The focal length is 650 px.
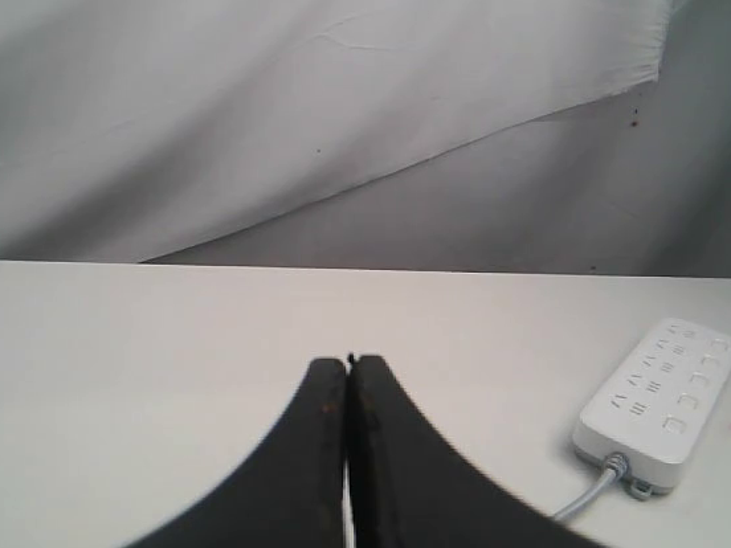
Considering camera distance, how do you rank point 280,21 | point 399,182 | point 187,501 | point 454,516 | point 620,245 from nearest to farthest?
point 454,516 → point 187,501 → point 280,21 → point 399,182 → point 620,245

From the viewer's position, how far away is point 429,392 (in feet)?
1.840

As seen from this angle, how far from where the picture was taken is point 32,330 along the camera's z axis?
0.589 metres

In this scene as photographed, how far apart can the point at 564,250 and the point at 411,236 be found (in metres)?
0.320

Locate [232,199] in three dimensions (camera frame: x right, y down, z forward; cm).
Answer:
(-21.8, -12.3, 105.8)

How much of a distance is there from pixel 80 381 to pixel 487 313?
1.358 feet

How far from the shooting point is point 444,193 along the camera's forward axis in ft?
3.843

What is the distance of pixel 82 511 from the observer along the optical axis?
0.403 metres

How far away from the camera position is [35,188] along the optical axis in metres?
0.975

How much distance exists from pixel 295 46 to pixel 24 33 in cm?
38.2

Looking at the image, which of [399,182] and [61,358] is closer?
[61,358]

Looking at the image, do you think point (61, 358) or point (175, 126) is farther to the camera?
point (175, 126)

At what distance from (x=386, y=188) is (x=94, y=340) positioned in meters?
0.651

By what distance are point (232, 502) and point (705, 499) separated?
1.622 ft

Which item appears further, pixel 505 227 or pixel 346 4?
pixel 505 227

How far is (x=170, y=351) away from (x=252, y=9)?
59.3 centimetres

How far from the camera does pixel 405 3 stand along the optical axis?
1.011m

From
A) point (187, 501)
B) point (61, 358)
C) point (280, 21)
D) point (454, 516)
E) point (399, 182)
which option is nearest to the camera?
point (454, 516)

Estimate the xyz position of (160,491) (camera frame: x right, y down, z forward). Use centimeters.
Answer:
(-13.3, 14.1, 42.4)

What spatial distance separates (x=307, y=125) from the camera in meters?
1.041

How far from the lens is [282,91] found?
3.313 ft

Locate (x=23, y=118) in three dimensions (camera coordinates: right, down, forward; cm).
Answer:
(-49.8, -22.7, 93.4)

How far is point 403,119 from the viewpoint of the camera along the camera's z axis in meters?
1.086
